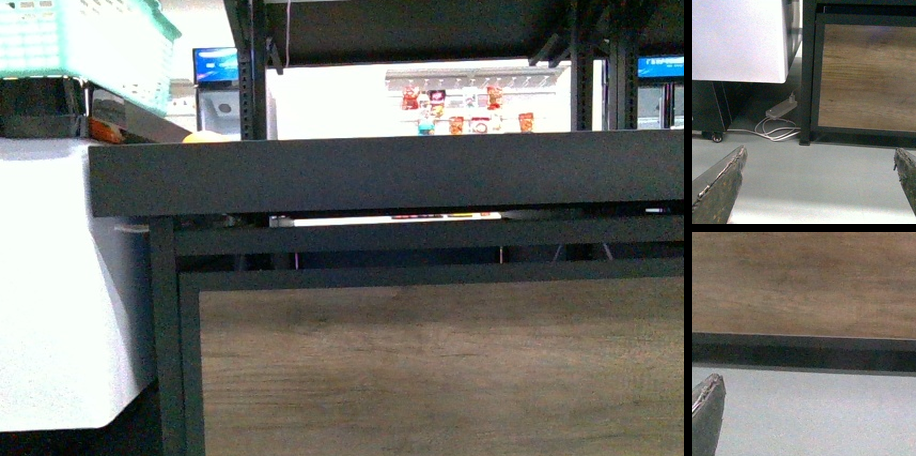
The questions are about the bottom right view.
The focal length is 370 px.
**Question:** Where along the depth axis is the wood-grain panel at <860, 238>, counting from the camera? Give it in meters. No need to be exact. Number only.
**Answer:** 0.65

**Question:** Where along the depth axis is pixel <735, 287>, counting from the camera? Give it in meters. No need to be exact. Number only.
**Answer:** 0.76

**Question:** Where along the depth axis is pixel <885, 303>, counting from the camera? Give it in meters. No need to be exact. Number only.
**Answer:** 0.73

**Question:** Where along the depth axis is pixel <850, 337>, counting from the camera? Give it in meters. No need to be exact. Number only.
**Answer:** 0.79

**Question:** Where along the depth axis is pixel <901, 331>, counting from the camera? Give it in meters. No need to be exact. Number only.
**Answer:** 0.77

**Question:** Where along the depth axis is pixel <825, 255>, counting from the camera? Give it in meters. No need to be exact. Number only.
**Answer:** 0.68

